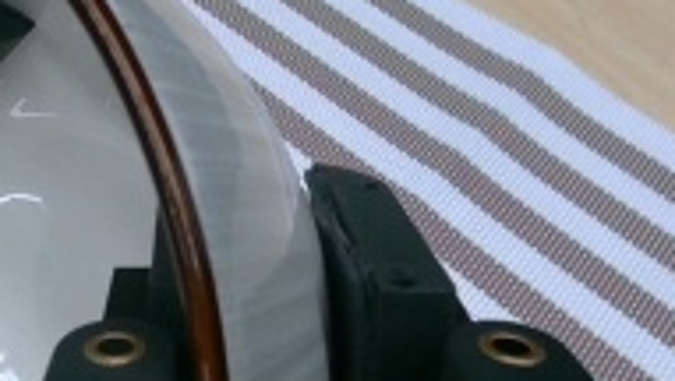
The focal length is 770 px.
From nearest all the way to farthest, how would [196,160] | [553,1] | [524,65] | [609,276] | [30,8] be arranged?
[196,160], [30,8], [609,276], [524,65], [553,1]

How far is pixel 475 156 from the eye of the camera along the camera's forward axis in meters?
0.251

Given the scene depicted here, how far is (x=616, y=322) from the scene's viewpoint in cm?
23.0

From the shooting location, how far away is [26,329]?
0.137 meters

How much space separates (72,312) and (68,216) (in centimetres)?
1.7

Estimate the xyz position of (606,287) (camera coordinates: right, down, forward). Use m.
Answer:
(0.075, 0.028, 0.236)

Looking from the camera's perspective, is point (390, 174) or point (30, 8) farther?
point (390, 174)

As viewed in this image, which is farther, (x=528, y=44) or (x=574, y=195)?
(x=528, y=44)

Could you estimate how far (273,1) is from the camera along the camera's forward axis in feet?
0.887

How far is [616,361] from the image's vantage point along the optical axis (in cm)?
22.4

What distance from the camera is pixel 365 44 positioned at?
10.55 inches

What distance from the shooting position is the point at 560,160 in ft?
0.846

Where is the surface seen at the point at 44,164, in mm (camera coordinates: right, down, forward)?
(-54, -5, 134)

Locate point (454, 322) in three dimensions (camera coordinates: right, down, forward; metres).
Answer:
(0.011, 0.013, 0.078)

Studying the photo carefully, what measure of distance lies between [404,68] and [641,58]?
87mm

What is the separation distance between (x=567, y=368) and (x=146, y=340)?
0.122 ft

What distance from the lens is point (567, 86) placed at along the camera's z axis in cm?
27.6

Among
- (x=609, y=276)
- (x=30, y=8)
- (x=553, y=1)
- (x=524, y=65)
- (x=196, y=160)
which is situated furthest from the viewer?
(x=553, y=1)

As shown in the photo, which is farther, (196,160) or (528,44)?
(528,44)

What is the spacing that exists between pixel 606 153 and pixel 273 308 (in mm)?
210

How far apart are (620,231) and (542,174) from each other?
0.090 feet

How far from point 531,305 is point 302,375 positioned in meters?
0.160

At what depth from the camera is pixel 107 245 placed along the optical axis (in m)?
0.131
